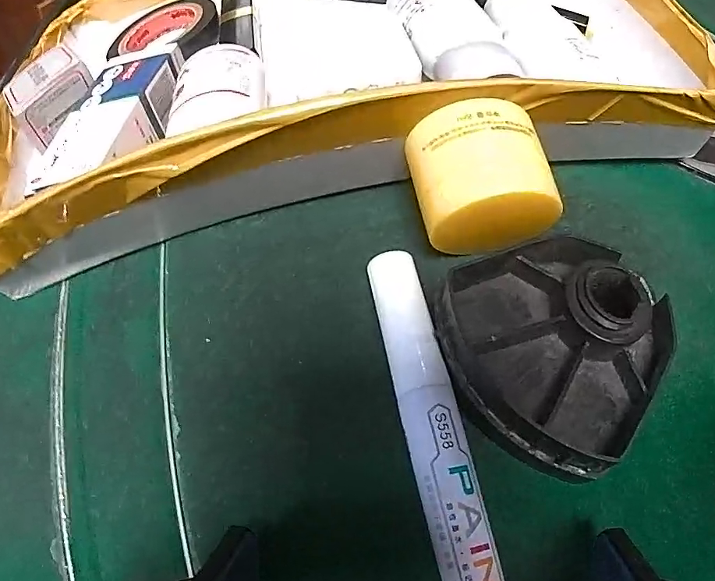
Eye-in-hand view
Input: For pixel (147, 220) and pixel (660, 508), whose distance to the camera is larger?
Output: Pixel (147, 220) is deeper.
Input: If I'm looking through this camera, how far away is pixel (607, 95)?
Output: 12.4 cm, roughly.
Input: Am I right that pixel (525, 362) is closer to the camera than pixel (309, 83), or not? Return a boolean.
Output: True
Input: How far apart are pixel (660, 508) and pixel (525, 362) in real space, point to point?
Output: It comes to 6.0 cm.
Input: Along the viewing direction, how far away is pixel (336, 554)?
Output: It's roughly 10.8 cm from the lens.
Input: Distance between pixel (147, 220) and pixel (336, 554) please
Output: About 11.7 cm apart.
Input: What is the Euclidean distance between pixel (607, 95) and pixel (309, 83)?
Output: Approximately 9.6 cm.
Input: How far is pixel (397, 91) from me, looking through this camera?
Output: That's 11.7 cm.
